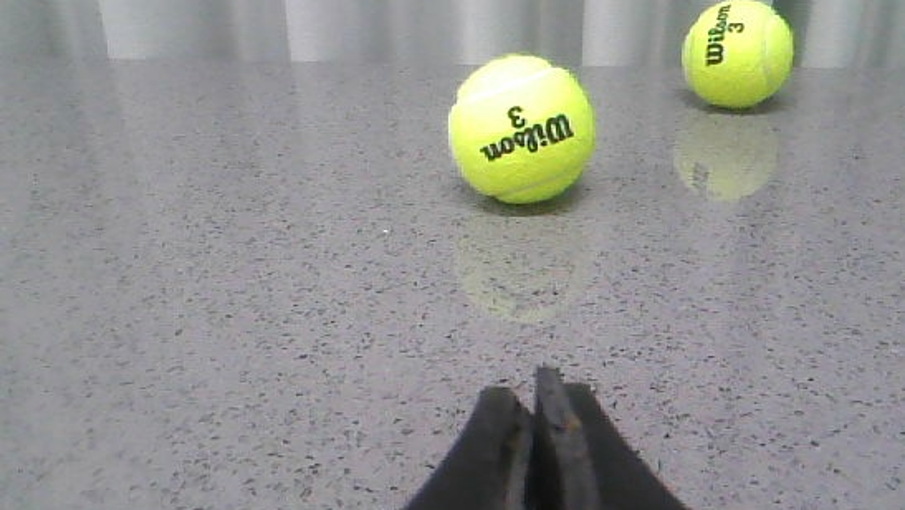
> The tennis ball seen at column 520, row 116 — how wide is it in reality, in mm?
66
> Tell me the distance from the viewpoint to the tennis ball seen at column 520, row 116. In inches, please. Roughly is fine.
14
